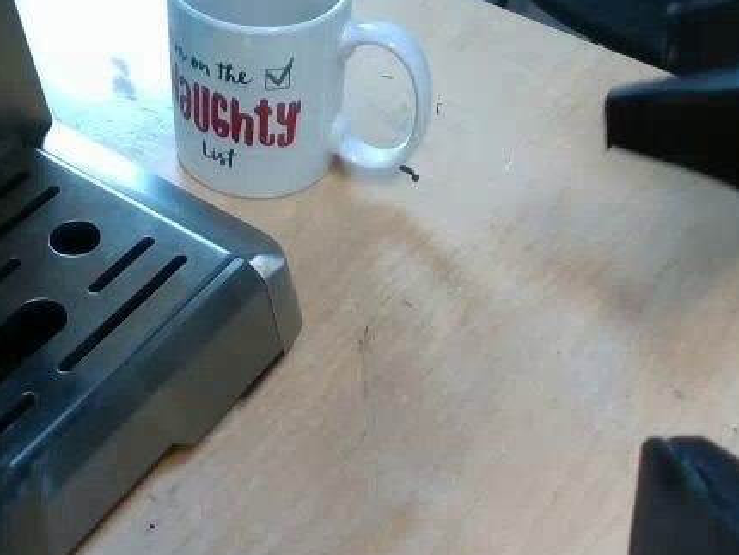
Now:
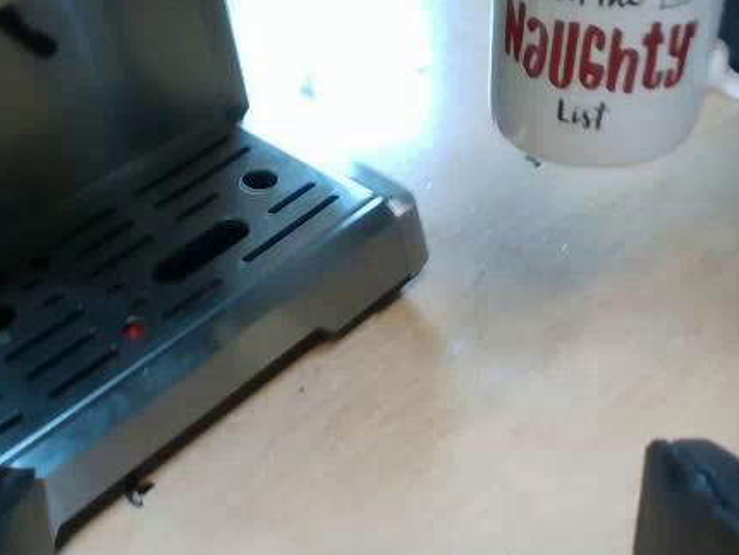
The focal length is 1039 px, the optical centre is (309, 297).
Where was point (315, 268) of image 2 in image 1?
[163, 370]
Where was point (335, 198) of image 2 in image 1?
[183, 261]
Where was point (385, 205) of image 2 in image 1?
[247, 268]
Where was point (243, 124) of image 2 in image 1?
[45, 150]
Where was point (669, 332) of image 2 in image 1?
[597, 401]
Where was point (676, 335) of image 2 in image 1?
[605, 405]
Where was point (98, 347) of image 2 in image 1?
out of view
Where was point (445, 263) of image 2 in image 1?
[320, 321]
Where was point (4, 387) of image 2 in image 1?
out of view
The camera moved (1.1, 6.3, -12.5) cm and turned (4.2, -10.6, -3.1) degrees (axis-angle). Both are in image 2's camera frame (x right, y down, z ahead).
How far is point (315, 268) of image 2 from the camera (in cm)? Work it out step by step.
Same point in image 1: (163, 370)
Lens distortion: small
Without the rotation = (163, 370) rotated by (-4.2, 10.6, 3.1) degrees = (350, 443)
Parallax in y = 443 − 268 = 175 px
Pixels from centre = 443 − 297 = 146 px
Depth = (focal length × move down − pixels from centre × move ahead) / parallax = (1039 × 6.3 − 146 × (-12.5)) / 175 = (6545.7 − (-1825)) / 175 = 8370.7 / 175 = 47.8 cm
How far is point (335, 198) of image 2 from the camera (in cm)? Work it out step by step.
Same point in image 1: (183, 261)
Lens distortion: small
Without the rotation = (183, 261) rotated by (-4.2, 10.6, 3.1) degrees = (376, 336)
Parallax in y = 336 − 198 = 138 px
Pixels from centre = 336 − 297 = 39 px
Depth = (focal length × move down − pixels from centre × move ahead) / parallax = (1039 × 6.3 − 39 × (-12.5)) / 138 = (6545.7 − (-487.5)) / 138 = 7033.2 / 138 = 51.0 cm
